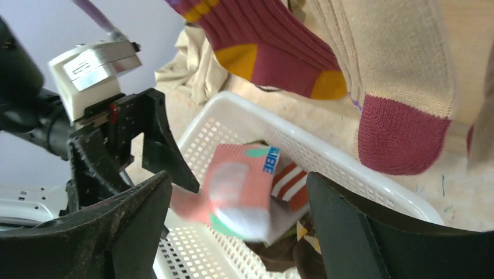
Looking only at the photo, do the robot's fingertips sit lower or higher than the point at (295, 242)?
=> Higher
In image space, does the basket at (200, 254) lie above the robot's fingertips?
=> No
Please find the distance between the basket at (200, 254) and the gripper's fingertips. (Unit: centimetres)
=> 29.5
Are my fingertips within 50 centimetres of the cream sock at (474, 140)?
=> Yes
